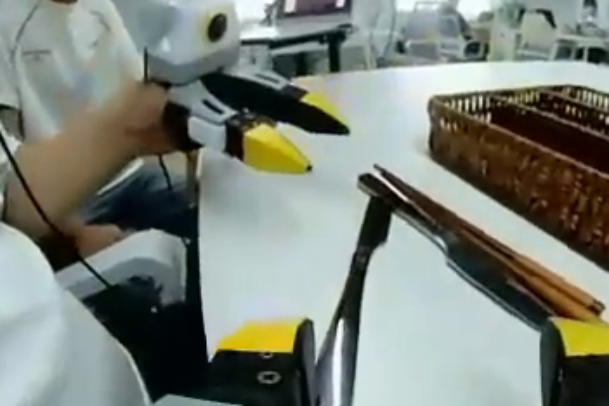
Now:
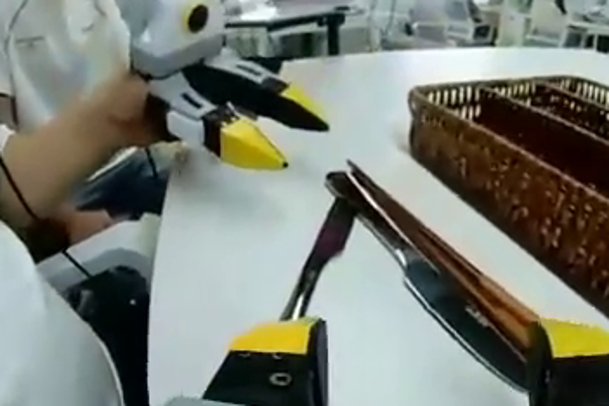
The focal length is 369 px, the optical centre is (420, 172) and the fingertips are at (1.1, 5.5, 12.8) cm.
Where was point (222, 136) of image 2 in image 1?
[246, 139]
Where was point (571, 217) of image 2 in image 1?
[587, 203]
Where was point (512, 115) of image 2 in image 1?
[522, 119]
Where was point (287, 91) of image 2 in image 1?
[307, 97]
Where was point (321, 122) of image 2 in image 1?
[343, 126]
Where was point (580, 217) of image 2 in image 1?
[594, 202]
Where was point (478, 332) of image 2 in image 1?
[519, 297]
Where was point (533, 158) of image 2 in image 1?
[550, 152]
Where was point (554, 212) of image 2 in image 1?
[571, 200]
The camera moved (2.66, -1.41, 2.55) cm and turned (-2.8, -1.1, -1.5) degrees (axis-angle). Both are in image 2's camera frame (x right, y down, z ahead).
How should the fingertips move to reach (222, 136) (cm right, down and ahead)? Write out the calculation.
Match in image 1: (246, 139)
Lens distortion: too large to triangulate
Depth ≈ 22.0 cm
Right of the camera ≈ -13.2 cm
Down from the camera ≈ -2.4 cm
From the fingertips = (right, down, depth) - fingertips = (-13.2, -2.4, 22.0) - (1.1, 5.5, 12.8) = (-14.3, -7.9, 9.2) cm
Is that point where the fingertips would close? no
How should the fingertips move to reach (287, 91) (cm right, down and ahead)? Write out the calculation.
Match in image 1: (307, 97)
Lens distortion: too large to triangulate
Depth ≈ 27.2 cm
Right of the camera ≈ -10.5 cm
Down from the camera ≈ -6.4 cm
From the fingertips = (right, down, depth) - fingertips = (-10.5, -6.4, 27.2) - (1.1, 5.5, 12.8) = (-11.6, -11.9, 14.4) cm
Is that point where the fingertips would close? no
